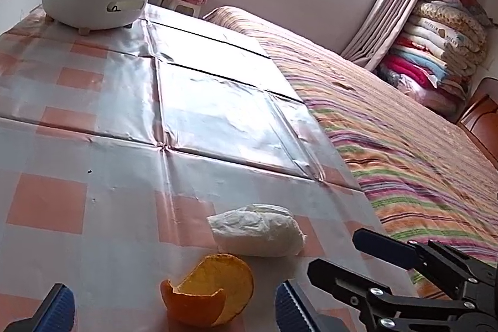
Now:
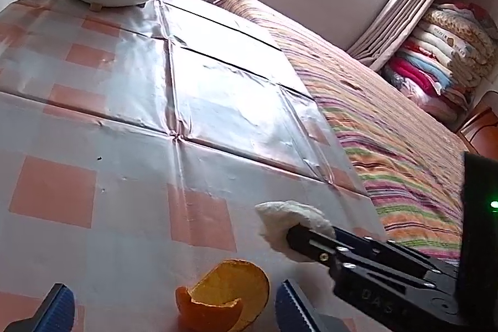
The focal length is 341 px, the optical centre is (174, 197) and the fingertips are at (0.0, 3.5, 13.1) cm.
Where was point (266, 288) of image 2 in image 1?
[251, 280]
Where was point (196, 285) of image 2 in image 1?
[182, 281]
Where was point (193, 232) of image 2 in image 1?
[181, 234]
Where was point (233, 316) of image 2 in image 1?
[217, 306]
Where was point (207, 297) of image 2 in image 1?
[192, 290]
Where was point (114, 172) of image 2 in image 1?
[104, 183]
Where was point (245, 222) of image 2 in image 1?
[233, 222]
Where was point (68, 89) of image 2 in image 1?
[59, 111]
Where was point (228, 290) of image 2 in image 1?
[214, 283]
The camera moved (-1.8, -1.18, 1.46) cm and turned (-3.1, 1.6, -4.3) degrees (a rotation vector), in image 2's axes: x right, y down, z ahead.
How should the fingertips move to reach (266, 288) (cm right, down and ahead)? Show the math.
Match in image 1: (251, 280)
Lens distortion: too large to triangulate
Depth ≈ 20.6 cm
Right of the camera ≈ 5.9 cm
Down from the camera ≈ 5.8 cm
Offset = (right, down, depth) − fingertips = (5.9, 5.8, 20.6) − (0.0, 3.5, 13.1) = (5.9, 2.3, 7.5) cm
Would the fingertips close on that exact spot? no
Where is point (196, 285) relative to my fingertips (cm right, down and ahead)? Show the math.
Match in image 1: (182, 281)
Lens distortion: small
With the camera's turn undone = (182, 281) rotated by (3.1, -1.6, 4.3) degrees = (167, 262)
Parallax in x = 167 − 196 = -29 px
Pixels from centre = 167 − 174 = -7 px
Depth = (focal length × move right − pixels from centre × move ahead) ÷ parallax = (341 × (-1.8) − (-7) × 1.46) ÷ (-29) = (-613.8 − (-10.22)) ÷ (-29) = -603.58 ÷ (-29) = 20.8 cm
Right of the camera = (x − centre x) × depth ÷ focal length = (196 − 174) × 20.8 ÷ 341 = 1.3 cm
Down from the camera = (y − centre y) × depth ÷ focal length = (285 − 197) × 20.8 ÷ 341 = 5.4 cm
Offset = (right, down, depth) − fingertips = (1.3, 5.4, 20.8) − (0.0, 3.5, 13.1) = (1.3, 1.9, 7.7) cm
Would the fingertips close on that exact spot? no
